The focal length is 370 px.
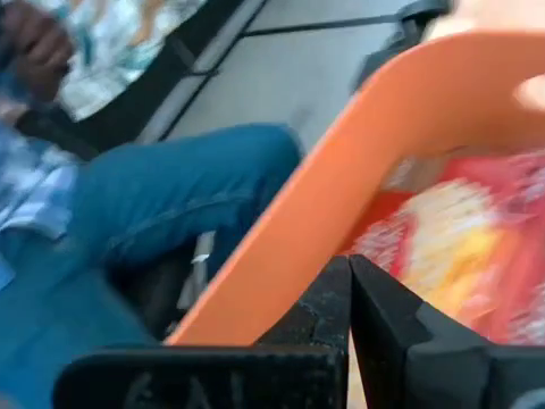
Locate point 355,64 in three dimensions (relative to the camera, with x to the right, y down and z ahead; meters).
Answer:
(0.404, -0.675, 1.735)

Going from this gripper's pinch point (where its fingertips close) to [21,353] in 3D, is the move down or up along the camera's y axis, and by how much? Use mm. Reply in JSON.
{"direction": "down", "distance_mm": 187}

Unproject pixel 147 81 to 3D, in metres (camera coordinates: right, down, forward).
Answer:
(-0.669, -0.664, 2.048)

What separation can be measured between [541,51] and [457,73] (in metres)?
0.04

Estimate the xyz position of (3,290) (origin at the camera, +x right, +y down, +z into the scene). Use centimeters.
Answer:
(-39.0, 12.5, 57.2)

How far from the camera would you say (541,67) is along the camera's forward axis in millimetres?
176

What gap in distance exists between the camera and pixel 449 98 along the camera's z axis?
21.1cm

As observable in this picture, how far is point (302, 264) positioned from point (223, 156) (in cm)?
45.0

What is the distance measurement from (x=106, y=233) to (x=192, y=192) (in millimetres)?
165

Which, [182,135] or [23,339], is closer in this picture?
[23,339]

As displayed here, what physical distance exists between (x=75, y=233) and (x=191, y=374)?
686mm

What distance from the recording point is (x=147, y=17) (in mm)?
1999

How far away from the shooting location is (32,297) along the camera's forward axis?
568mm

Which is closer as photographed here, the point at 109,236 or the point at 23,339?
the point at 23,339

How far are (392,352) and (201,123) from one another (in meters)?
2.07

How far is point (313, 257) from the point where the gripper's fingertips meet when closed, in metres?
0.10

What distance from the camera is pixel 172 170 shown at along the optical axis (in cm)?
64.7

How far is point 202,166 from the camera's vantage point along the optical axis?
2.076 ft

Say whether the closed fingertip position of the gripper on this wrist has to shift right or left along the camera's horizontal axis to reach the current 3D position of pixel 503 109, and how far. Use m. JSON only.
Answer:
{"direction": "right", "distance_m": 0.114}

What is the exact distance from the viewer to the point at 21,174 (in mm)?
652

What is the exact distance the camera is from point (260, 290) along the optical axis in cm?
18.4

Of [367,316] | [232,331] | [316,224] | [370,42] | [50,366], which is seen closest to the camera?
[367,316]

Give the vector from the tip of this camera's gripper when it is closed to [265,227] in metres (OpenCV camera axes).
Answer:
(-0.025, -0.008, 0.068)

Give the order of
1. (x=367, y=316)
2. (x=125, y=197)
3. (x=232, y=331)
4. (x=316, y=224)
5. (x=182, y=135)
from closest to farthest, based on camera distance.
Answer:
1. (x=367, y=316)
2. (x=232, y=331)
3. (x=316, y=224)
4. (x=125, y=197)
5. (x=182, y=135)

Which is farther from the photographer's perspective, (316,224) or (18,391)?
(18,391)

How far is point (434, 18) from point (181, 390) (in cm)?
45.3

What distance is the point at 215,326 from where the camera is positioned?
0.17 meters
